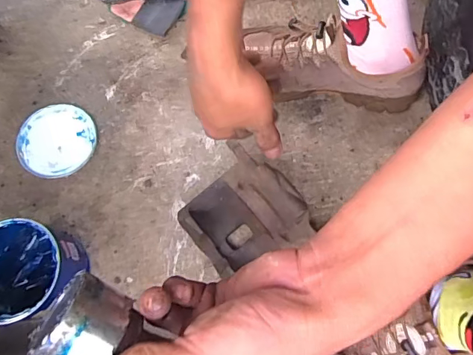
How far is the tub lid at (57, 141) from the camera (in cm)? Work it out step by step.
Edge pixels: (15, 141), (98, 141)
Real size ≈ 11.2 cm
Apparent size = 98 - 15 = 83 px
Focal length ≈ 450 px
Depth = focal length · real size / apparent size = 450 · 11.2 / 83 = 60.7 cm
